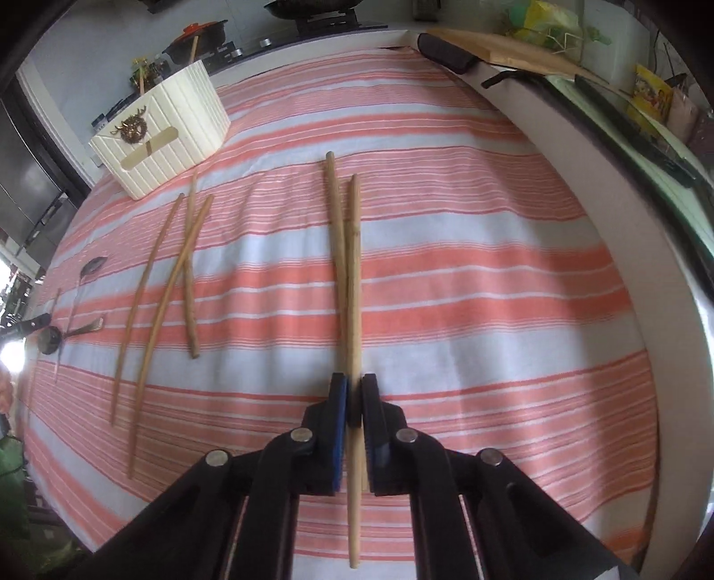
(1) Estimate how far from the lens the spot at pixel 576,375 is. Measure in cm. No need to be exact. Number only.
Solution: 11
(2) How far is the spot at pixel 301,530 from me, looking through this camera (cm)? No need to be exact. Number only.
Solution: 10
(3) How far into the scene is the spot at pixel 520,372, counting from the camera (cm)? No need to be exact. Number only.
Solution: 11
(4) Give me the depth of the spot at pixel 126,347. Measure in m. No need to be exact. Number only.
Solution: 0.16
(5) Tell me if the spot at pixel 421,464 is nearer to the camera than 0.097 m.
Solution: Yes.
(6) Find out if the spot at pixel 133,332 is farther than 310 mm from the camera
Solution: No.
